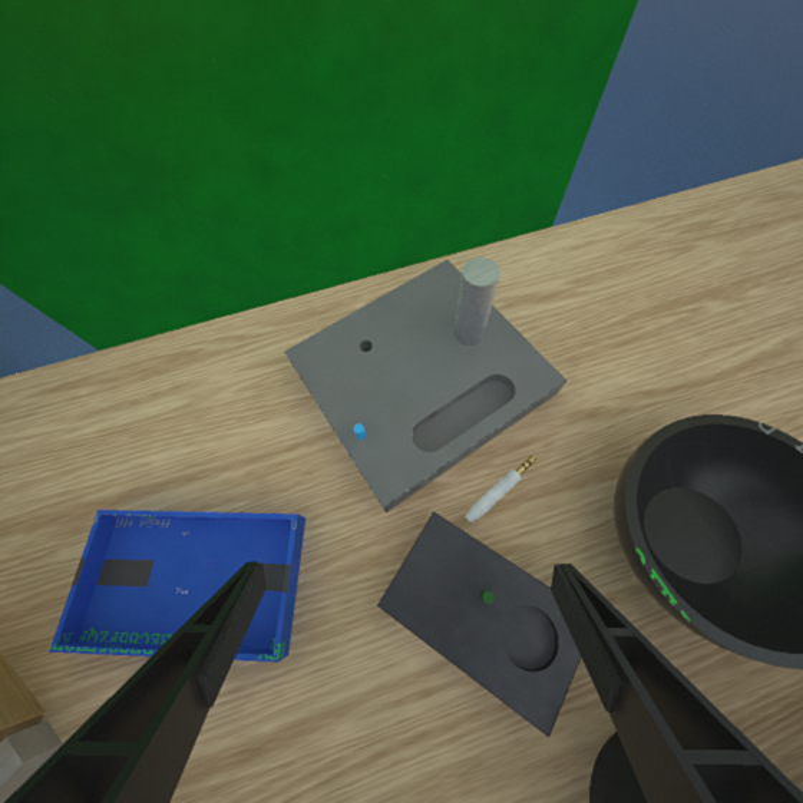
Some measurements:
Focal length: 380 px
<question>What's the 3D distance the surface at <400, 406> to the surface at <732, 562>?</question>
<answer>175 millimetres.</answer>
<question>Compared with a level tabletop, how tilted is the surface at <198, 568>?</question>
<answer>0 deg.</answer>
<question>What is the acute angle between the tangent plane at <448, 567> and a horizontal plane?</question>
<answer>0 deg.</answer>
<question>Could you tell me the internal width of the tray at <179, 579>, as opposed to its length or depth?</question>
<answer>56 millimetres.</answer>
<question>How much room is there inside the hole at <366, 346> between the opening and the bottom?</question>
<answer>9 millimetres.</answer>
